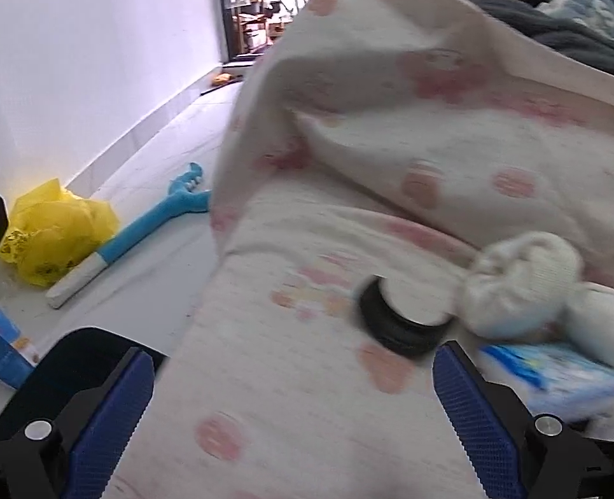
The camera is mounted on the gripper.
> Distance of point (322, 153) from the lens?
From the lens, point (322, 153) is about 32.0 centimetres away.
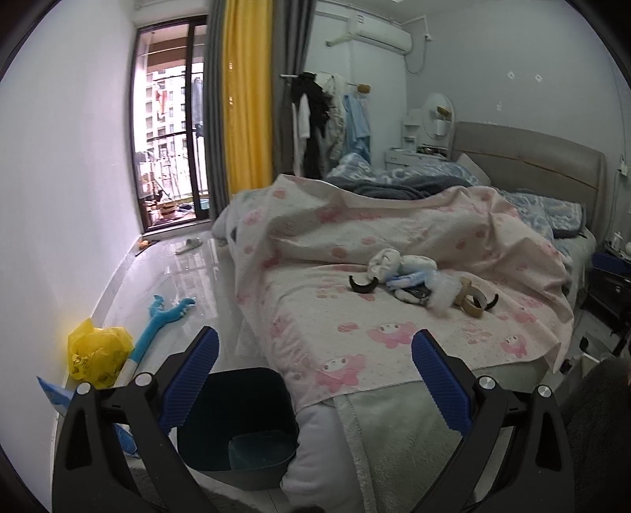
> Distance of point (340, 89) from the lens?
From the lens, point (340, 89) is about 181.8 centimetres away.
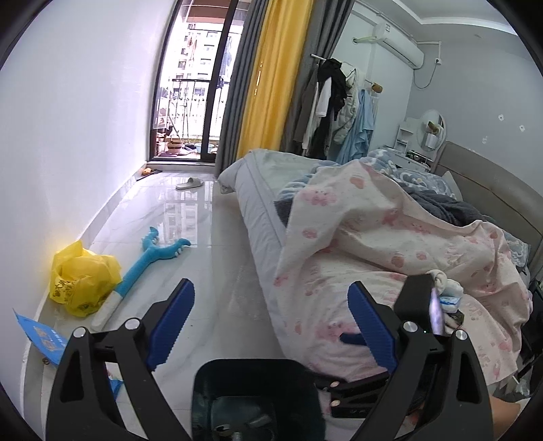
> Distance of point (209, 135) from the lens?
From the lens, point (209, 135) is about 197.2 centimetres away.
